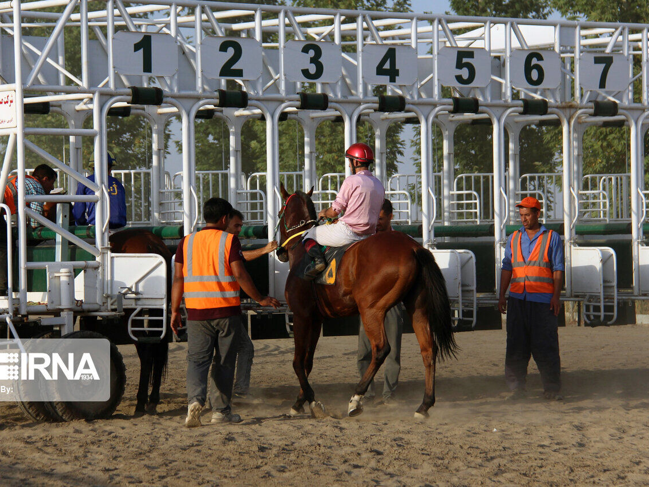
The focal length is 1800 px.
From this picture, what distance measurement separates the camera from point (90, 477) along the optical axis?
415 inches

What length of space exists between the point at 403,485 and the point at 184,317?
583 cm

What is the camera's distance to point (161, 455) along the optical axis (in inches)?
460

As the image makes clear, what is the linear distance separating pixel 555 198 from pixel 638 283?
740 cm

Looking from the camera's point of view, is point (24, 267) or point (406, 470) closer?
point (406, 470)

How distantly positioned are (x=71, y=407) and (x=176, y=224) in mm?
8787

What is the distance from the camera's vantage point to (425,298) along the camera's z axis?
47.3 ft

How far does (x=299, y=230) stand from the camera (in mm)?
15617

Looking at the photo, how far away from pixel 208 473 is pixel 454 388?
25.8ft

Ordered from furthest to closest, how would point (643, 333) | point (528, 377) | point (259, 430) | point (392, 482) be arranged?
point (643, 333) > point (528, 377) > point (259, 430) > point (392, 482)

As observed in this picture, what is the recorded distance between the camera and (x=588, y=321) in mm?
18921

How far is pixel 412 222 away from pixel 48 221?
11.6 metres

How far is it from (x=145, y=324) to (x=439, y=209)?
43.3 feet

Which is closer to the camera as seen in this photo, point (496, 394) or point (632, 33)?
point (496, 394)

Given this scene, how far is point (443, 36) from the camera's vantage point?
29702mm

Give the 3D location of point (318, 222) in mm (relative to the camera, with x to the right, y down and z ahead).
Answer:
(-54, -183, 15570)

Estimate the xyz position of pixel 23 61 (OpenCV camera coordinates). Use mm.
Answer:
(-3361, -2031, 20095)

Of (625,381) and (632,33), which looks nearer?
(625,381)

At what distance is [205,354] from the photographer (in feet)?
45.2

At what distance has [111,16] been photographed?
1628cm

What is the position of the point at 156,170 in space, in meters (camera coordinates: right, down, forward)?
(-2.10, -0.91, 22.50)

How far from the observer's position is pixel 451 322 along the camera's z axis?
14.4 m

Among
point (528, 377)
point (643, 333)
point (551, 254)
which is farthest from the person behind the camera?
point (643, 333)
